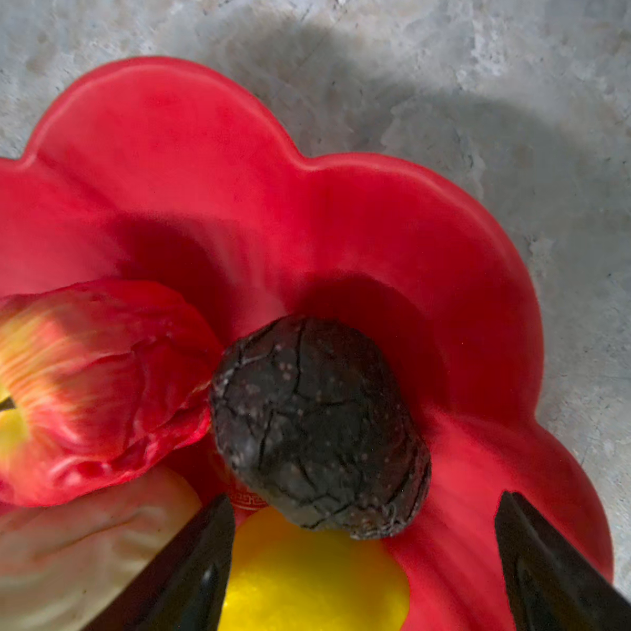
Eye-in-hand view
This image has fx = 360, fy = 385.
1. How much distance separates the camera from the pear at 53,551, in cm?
10.4
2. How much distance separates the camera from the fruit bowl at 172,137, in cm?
10.4
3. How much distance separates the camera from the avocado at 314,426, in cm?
9.7
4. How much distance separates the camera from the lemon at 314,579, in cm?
11.0
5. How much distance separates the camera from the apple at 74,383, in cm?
9.1
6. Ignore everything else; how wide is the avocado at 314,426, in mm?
53
